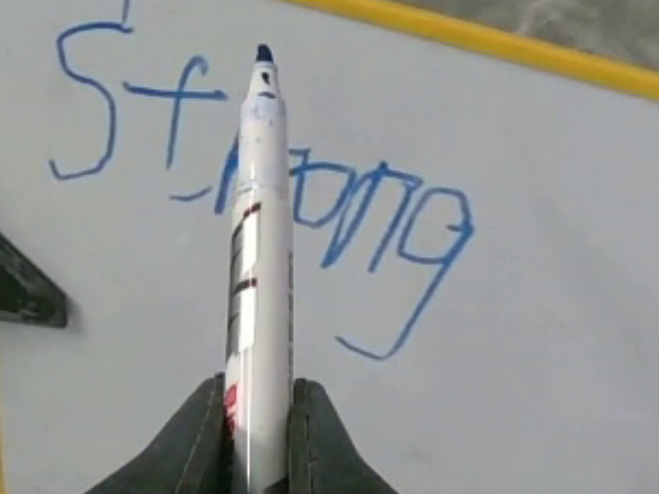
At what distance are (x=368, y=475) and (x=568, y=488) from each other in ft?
0.67

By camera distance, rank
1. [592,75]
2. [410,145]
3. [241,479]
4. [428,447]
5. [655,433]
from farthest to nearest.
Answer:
[428,447] > [655,433] > [410,145] > [592,75] > [241,479]

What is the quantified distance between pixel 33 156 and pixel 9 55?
3.4cm

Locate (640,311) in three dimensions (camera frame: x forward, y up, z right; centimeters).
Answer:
(24.6, -1.9, 8.8)

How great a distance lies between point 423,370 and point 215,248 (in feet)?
0.26

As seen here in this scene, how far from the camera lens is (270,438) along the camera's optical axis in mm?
117

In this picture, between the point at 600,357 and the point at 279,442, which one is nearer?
the point at 279,442

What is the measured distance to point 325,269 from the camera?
0.884 feet

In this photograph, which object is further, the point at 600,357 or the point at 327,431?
the point at 600,357

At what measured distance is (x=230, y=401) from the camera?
0.12 m

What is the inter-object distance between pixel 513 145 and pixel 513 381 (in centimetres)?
7.9

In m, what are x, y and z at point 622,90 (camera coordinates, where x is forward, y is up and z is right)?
(0.219, 0.039, 0.073)

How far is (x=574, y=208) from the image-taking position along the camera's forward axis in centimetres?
23.6

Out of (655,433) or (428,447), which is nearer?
(655,433)

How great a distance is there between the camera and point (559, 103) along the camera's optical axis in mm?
224

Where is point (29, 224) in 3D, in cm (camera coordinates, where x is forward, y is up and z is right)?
(29.7, 0.8, -10.5)

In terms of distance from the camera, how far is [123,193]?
0.28 meters

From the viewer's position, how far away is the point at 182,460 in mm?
108

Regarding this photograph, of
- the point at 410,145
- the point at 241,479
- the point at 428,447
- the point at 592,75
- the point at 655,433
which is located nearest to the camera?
the point at 241,479

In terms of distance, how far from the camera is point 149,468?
0.10 metres

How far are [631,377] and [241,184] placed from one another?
164mm

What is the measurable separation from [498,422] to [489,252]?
6.3cm

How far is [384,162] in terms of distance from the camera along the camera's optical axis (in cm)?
24.5
